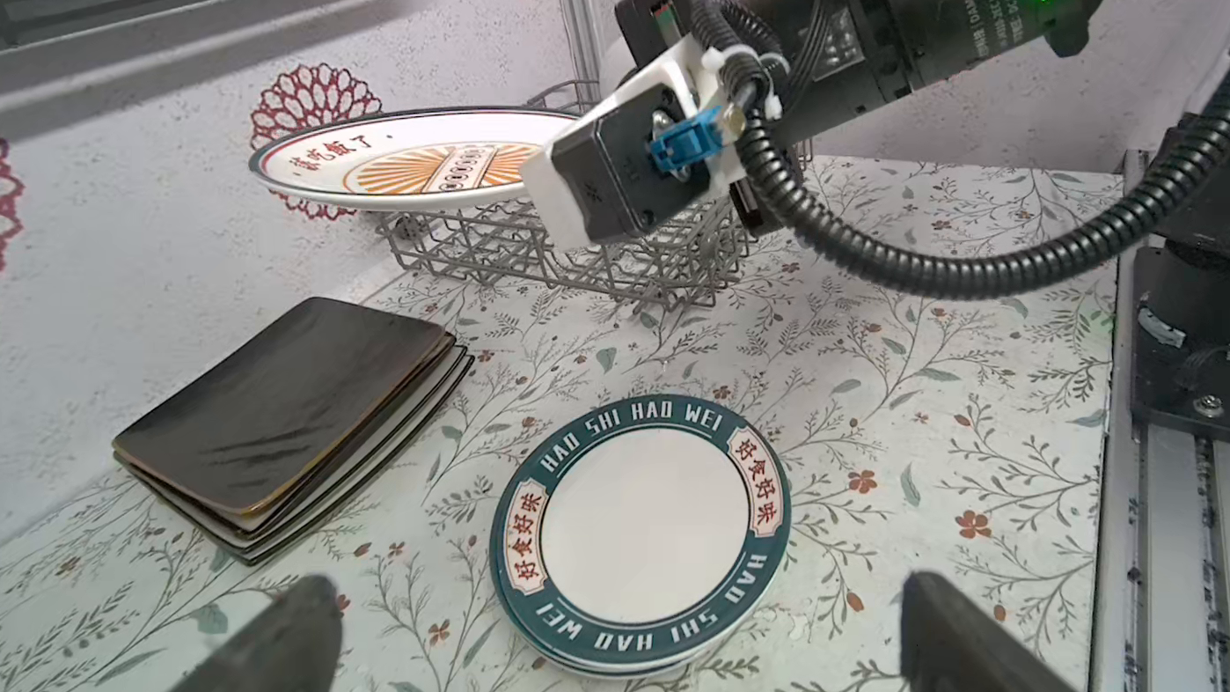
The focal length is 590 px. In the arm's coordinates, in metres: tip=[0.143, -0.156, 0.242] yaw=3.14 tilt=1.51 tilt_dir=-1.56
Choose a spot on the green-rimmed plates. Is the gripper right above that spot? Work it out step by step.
Green-rimmed plates: pixel (643, 533)
Spot straight below the gripper: below the image
Gap right in the image ~ -0.030 m
Gap up in the image ~ 0.189 m
Image right, in the arm's axes = (cos(yaw), sin(yaw)) = (cos(3.14), sin(3.14)) = (-1.000, 0.002)
Image up, in the arm's axes = (-sin(yaw), cos(yaw)) = (-0.002, -1.000)
Move = gap right * image right + gap up * image up = -0.030 * (-1.000, 0.002) + 0.189 * (-0.002, -1.000) = (0.030, -0.189) m
Target = tip + move = (0.143, -0.156) + (0.030, -0.189) = (0.173, -0.345) m
Length of the move = sqrt(0.030**2 + (-0.189)**2) = 0.191 m
Lined up (within 0.02 m)? 0.191 >= 0.02, so no
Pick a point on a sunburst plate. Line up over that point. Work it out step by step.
Sunburst plate: pixel (399, 167)
Spot straight below the gripper: below the image
Gap right in the image ~ -0.116 m
Gap up in the image ~ 0.238 m
Image right, in the arm's axes = (cos(yaw), sin(yaw)) = (cos(3.14), sin(3.14)) = (-1.000, 0.002)
Image up, in the arm's axes = (-sin(yaw), cos(yaw)) = (-0.002, -1.000)
Move = gap right * image right + gap up * image up = -0.116 * (-1.000, 0.002) + 0.238 * (-0.002, -1.000) = (0.116, -0.238) m
Target = tip + move = (0.143, -0.156) + (0.116, -0.238) = (0.259, -0.394) m
Length of the move = sqrt(0.116**2 + (-0.238)**2) = 0.265 m
Lined up already (within 0.02 m)? 0.265 >= 0.02, so no
